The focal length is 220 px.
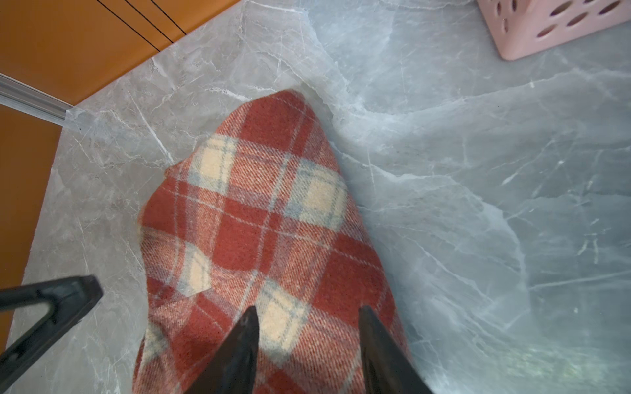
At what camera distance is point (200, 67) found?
329mm

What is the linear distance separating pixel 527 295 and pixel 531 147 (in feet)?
0.29

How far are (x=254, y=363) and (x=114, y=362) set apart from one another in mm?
304

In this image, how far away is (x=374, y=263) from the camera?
5.97 inches

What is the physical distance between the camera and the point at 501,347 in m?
0.13

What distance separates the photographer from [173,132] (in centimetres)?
32.1

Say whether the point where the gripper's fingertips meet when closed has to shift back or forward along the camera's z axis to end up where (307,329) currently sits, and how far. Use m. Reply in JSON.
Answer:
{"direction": "forward", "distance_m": 0.056}

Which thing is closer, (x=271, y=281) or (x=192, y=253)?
(x=271, y=281)

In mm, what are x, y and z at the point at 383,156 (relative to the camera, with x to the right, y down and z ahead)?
(64, -28, 189)

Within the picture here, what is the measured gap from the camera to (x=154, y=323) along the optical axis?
0.19 metres

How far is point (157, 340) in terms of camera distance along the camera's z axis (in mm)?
181

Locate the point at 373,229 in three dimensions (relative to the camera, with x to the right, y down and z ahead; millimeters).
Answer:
(53, 30, 180)

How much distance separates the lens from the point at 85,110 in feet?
1.53

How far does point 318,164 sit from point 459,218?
0.11 metres

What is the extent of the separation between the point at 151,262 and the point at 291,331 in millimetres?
148

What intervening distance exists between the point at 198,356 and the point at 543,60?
322 mm

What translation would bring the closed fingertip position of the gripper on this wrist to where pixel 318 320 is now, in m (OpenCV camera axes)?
(0.008, 0.031, 0.054)

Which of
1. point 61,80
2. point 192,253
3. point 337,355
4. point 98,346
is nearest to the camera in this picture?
point 337,355

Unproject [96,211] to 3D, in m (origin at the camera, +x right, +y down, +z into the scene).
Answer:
(-0.345, 0.031, 0.360)

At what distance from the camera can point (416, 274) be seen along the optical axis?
6.31 inches

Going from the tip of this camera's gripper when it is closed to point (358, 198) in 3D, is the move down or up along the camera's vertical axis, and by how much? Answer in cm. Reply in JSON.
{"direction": "up", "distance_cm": 4.4}

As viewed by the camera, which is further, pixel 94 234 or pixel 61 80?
pixel 61 80

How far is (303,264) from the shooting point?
157mm

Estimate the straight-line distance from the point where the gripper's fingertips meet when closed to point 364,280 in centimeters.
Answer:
6.4

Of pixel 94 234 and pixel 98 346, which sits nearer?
pixel 98 346

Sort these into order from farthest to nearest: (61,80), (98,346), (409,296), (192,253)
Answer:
(61,80), (98,346), (192,253), (409,296)

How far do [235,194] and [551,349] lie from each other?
0.22 m
